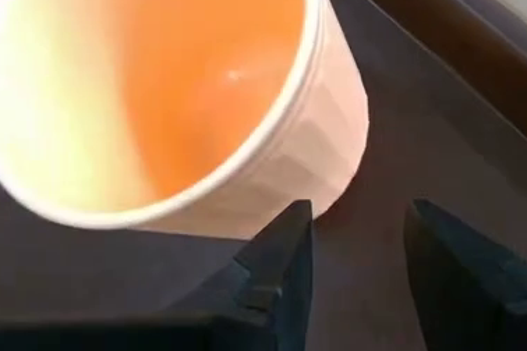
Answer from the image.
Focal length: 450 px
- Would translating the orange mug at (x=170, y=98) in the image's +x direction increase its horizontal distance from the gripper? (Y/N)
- N
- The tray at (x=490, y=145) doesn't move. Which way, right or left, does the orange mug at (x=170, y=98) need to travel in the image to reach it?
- right
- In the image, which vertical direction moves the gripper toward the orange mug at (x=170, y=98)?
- up
